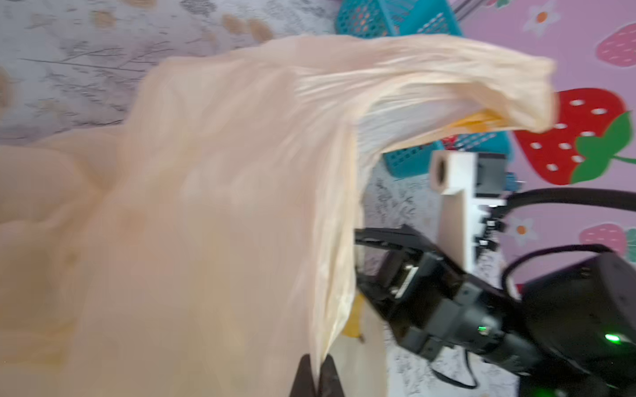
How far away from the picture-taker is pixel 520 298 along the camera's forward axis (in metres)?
0.223

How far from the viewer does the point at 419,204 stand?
0.499 meters

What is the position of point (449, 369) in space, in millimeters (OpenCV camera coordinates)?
(187, 227, 421)

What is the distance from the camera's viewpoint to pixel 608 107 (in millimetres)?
528

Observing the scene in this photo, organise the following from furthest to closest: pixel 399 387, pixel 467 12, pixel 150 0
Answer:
pixel 467 12
pixel 399 387
pixel 150 0

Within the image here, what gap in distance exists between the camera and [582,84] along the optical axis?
1.817ft

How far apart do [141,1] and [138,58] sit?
0.229 feet

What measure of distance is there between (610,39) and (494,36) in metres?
0.199

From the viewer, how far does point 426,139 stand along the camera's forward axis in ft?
0.593

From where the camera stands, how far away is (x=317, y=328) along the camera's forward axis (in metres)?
0.094

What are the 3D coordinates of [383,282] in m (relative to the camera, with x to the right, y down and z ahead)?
(0.054, 0.065, 0.244)

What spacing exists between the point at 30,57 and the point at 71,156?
0.091 meters

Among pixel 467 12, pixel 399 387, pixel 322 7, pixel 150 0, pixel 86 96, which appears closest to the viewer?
pixel 86 96

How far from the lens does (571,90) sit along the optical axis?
0.566 metres

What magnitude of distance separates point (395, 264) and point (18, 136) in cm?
30.1

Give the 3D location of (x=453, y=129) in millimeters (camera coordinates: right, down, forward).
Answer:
(80, -38, 177)

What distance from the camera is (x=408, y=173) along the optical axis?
45.4cm

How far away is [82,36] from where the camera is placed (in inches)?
10.67

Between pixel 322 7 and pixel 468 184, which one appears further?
pixel 322 7

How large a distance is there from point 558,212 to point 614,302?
20.72 inches

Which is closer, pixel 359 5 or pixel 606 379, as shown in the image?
pixel 606 379

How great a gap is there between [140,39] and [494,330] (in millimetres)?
404

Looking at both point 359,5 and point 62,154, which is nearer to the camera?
point 62,154
